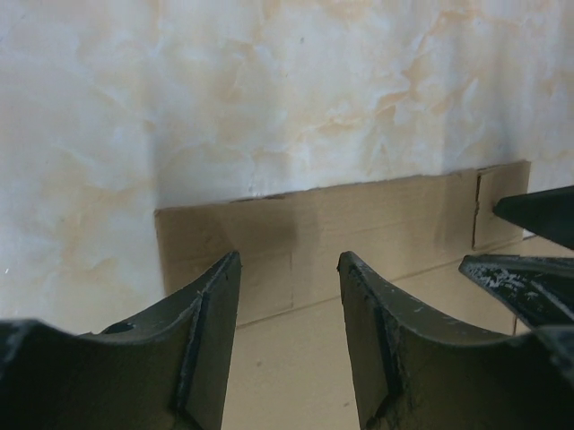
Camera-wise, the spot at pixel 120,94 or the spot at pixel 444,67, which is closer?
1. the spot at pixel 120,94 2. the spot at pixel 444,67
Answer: 1.
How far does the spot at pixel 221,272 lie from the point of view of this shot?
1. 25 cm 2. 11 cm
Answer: 2.
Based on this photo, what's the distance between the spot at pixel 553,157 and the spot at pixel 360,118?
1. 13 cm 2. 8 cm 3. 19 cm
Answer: 3.
